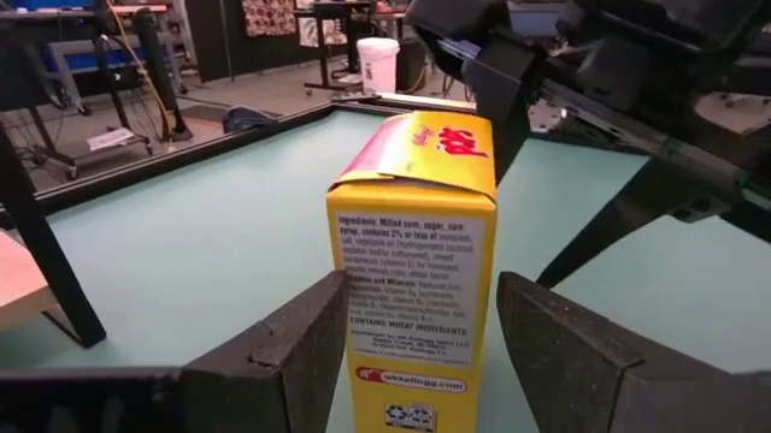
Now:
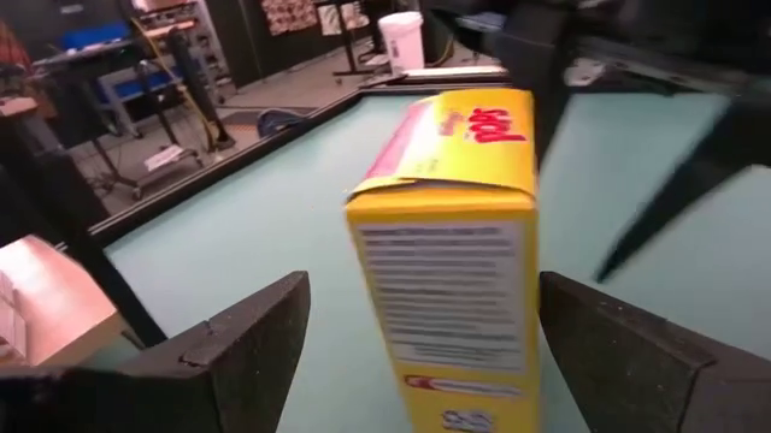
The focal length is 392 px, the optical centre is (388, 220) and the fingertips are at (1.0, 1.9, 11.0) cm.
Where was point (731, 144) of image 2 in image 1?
[651, 190]
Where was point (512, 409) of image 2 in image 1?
[454, 405]
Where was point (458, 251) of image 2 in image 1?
[425, 244]
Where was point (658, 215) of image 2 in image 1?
[587, 248]
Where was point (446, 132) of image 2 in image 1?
[419, 142]
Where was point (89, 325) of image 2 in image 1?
[12, 297]
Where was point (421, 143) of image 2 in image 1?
[398, 148]
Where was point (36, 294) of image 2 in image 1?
out of view
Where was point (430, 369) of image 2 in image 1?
[383, 362]
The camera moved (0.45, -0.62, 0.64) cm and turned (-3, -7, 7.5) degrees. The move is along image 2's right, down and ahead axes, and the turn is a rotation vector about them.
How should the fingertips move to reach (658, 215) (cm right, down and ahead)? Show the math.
In image 1: (587, 248)
Lens distortion: small
Corrected for the turn = (587, 248) rotated by (3, 7, -7.5) degrees = (652, 197)
Parallax in y = 197 - 215 = -18 px
Pixels from centre = 197 - 220 = -23 px
Depth = (focal length * move down - pixels from centre * move ahead) / parallax = (392 * (-0.62) - (-23) * 0.64) / (-18) = (-243.04 - (-14.72)) / (-18) = -228.32 / (-18) = 12.7 cm
Right of the camera = (x - centre x) * depth / focal length = (658 - 388) * 12.7 / 392 = 8.7 cm
Down from the camera = (y - centre y) * depth / focal length = (215 - 220) * 12.7 / 392 = -0.2 cm
Offset = (right, down, depth) - fingertips = (8.7, -0.2, 12.7) - (1.0, 1.9, 11.0) = (7.7, -2.1, 1.7) cm
Between the fingers? no
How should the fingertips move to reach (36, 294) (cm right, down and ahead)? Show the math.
In image 1: out of view, so can't triangulate
Depth by eye: about 23.4 cm
Right of the camera: about -21.3 cm
Down from the camera: about 4.5 cm
Offset = (right, down, depth) - fingertips = (-21.3, 4.5, 23.4) - (1.0, 1.9, 11.0) = (-22.3, 2.6, 12.4) cm
Between the fingers? no
